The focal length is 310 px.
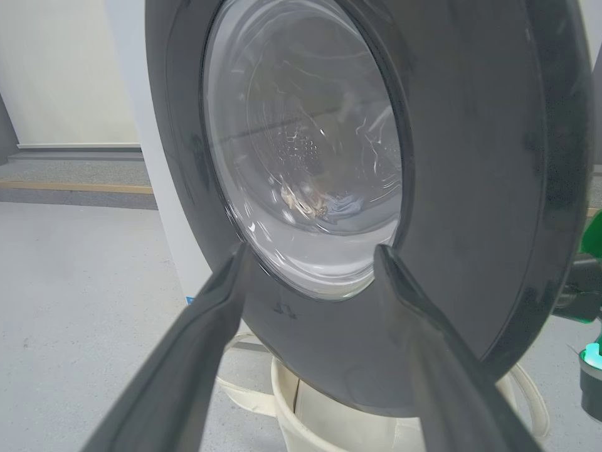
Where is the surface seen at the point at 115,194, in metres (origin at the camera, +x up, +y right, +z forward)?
(0.144, -0.861, 1.470)

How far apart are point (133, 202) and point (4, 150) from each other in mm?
1075

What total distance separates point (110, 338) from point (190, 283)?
33.6 cm

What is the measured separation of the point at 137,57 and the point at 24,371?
0.753 m

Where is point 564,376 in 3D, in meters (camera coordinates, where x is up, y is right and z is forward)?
(-0.315, 0.546, 0.587)

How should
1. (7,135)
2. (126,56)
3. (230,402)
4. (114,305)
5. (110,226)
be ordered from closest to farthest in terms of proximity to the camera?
1. (126,56)
2. (230,402)
3. (114,305)
4. (110,226)
5. (7,135)

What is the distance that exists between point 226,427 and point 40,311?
697 millimetres

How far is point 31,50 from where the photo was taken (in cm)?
152.1

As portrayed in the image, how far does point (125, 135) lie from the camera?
165.9cm

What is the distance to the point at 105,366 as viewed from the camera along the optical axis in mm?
710

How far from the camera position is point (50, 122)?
1.737 metres

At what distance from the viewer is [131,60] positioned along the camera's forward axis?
0.411m

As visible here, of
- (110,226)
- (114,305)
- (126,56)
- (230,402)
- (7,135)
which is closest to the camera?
(126,56)

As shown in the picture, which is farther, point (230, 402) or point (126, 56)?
point (230, 402)

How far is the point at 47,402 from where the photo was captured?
2.095 ft

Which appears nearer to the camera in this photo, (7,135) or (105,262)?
(105,262)

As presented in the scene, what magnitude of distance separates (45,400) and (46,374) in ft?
0.256

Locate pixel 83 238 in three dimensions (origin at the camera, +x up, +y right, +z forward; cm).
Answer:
(-4.9, -86.2, 125.5)

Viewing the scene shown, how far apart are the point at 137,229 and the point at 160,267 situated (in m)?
0.350

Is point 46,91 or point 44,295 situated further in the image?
point 46,91

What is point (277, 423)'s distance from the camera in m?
0.544

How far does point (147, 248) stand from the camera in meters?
1.157

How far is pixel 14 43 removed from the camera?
1521 mm
